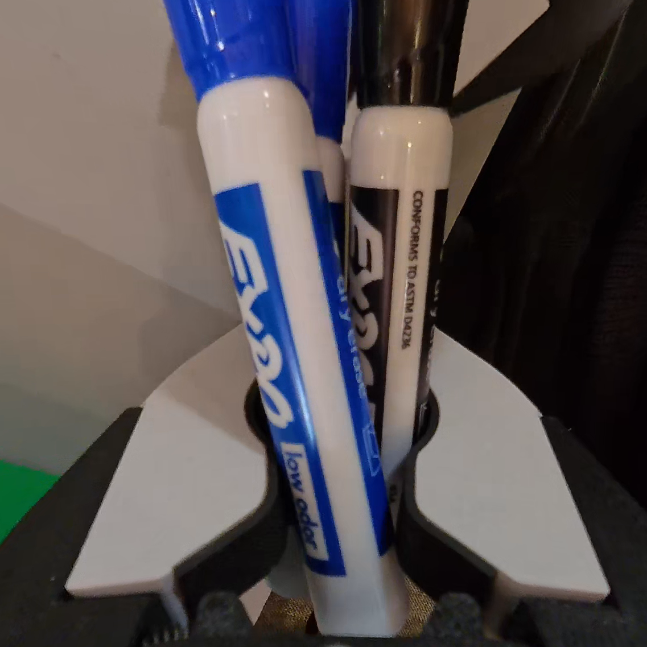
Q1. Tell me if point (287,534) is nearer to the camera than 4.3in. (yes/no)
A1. Yes.

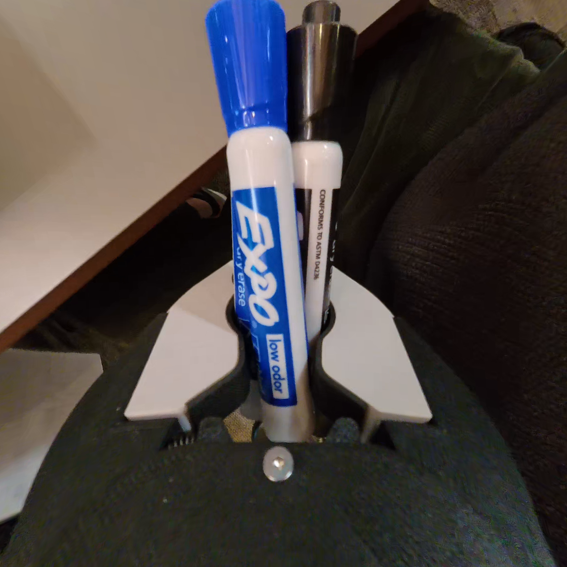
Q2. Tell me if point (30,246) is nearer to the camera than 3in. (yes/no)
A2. No.

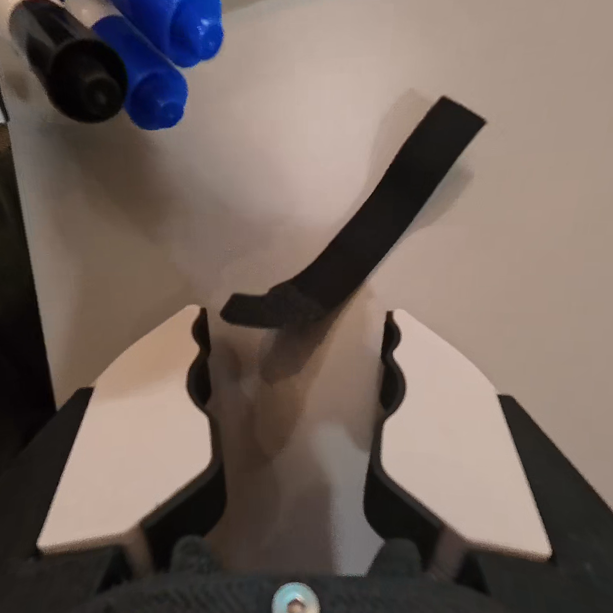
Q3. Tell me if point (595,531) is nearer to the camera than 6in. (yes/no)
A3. Yes.

